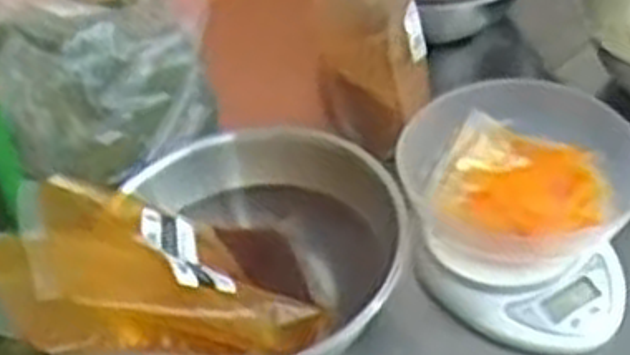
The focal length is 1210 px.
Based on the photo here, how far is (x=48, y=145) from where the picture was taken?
771mm

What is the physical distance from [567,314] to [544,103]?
15.1 centimetres

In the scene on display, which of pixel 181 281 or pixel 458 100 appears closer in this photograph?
pixel 181 281

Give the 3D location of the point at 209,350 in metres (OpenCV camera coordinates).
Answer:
(-0.058, 0.097, 0.688)

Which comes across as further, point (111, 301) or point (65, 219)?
point (65, 219)

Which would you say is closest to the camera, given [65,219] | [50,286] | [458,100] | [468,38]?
[50,286]

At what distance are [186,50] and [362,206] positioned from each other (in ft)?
0.497

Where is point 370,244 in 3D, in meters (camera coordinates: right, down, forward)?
(0.037, 0.044, 0.801)

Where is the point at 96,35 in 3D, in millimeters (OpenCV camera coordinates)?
(-130, -85, 742)

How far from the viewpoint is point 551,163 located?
79.2 centimetres

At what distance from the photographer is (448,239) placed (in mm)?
753

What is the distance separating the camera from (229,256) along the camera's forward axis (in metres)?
0.785

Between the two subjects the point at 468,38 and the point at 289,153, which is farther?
the point at 468,38

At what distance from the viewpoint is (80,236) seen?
2.335 ft

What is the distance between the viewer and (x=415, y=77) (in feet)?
2.684

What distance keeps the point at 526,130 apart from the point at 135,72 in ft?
0.879

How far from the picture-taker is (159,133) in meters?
0.776

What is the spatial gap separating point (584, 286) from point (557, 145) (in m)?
0.101

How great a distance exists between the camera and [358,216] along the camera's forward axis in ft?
2.624

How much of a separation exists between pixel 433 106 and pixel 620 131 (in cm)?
12.9

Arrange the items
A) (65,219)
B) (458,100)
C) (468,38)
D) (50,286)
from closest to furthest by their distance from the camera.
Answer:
(50,286) → (65,219) → (458,100) → (468,38)

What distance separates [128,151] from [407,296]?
0.199 m

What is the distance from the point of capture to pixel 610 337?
74.8 cm
